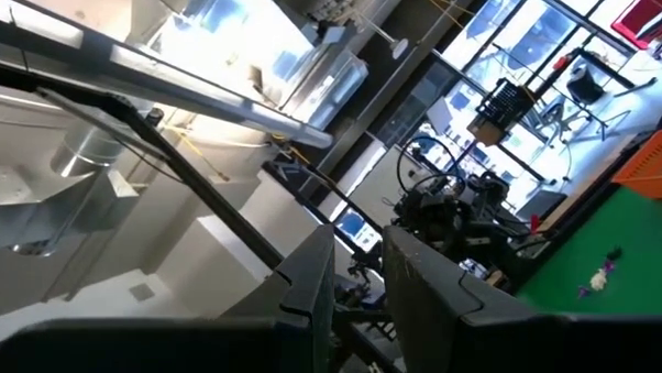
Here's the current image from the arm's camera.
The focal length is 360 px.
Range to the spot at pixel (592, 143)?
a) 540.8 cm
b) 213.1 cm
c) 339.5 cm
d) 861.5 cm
c
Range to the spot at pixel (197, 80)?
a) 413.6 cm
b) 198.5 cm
b
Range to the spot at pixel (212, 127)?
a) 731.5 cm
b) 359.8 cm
b
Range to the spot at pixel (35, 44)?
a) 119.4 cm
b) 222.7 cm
a
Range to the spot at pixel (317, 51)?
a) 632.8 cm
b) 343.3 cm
b
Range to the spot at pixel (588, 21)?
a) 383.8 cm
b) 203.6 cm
a
